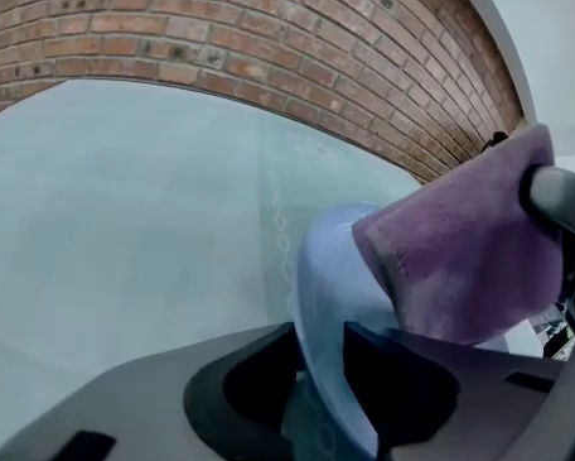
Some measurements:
Question: What's the extra depth of pixel 428,113 beyond pixel 254,311? Measure in cm. No need to be exact.
Answer: 42 cm

Question: quick q: pixel 465,161 farther from cam than pixel 201,191?
Answer: yes

Question: how about pixel 309,101, is it farther than 82 cm from the camera
Answer: no

Question: From the camera, how far is pixel 314,82? Measure in cm. No need to be exact.
Answer: 46 cm

Question: So how far away from us is pixel 472,96 in this picture? Measure in cm. No need to be exact.
Answer: 47 cm

